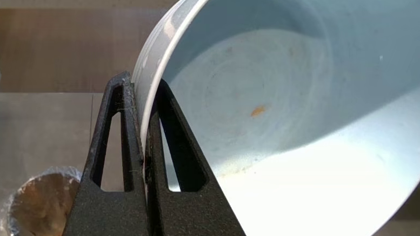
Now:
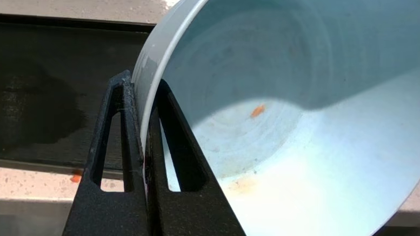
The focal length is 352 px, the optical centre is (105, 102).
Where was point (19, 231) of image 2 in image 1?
[25, 159]
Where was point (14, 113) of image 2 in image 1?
out of view
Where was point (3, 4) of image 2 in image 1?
out of view
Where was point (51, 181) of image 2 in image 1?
out of view
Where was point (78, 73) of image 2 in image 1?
out of view
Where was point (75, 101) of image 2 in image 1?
out of view
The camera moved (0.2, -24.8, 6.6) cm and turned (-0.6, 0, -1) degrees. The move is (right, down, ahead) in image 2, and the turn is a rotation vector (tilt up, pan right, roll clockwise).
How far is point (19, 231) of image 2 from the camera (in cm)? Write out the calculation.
Match in image 1: (25, 159)
Lens distortion: small
Without the rotation = (25, 159) rotated by (0.6, 0, 1) degrees = (24, 154)
Shift in y = 154 - 231 = -77 px
Pixels from centre = 154 - 102 = 52 px
Depth = (focal length * move down - pixels from centre * move ahead) / shift = (352 * (-24.8) - 52 * 6.6) / (-77) = (-8729.6 - 343.2) / (-77) = -9072.8 / (-77) = 117.8 cm
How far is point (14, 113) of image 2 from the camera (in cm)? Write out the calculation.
Match in image 1: out of view, so can't triangulate
Depth by eye ~ 41.3 cm
